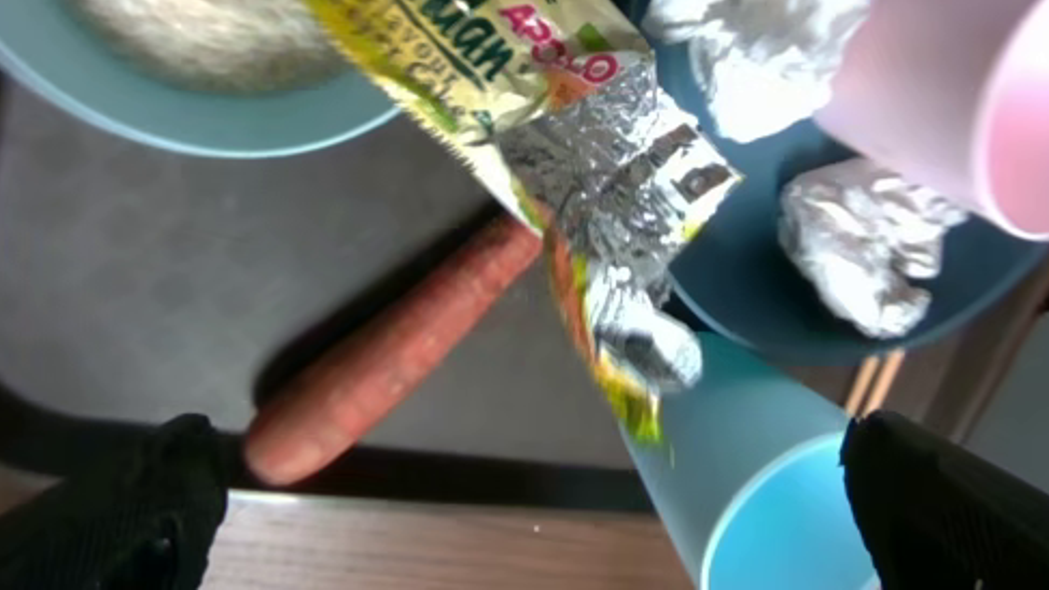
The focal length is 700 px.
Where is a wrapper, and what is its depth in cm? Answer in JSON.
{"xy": [866, 222], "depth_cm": 23.7}
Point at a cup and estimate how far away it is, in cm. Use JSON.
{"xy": [963, 117], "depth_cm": 17.7}
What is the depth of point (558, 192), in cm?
15.1
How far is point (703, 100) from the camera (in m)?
0.240
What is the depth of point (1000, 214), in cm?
18.3
